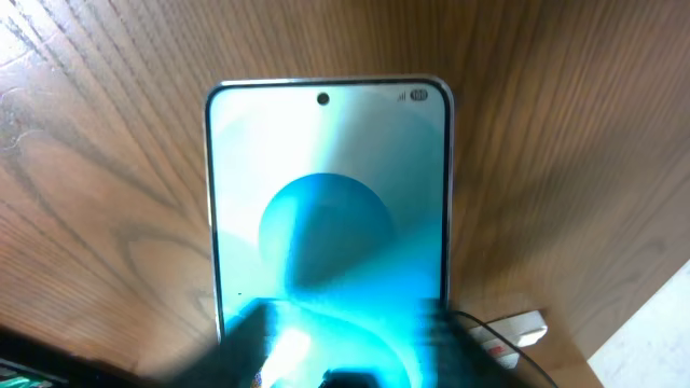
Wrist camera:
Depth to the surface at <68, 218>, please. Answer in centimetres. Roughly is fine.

22 cm.

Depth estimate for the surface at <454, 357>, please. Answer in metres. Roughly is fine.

0.08 m.

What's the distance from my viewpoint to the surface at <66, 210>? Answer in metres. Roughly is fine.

0.22 m.

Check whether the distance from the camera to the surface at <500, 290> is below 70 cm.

Yes.

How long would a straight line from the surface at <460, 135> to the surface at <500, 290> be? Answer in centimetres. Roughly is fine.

27 cm.

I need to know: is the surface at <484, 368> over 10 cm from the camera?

No.

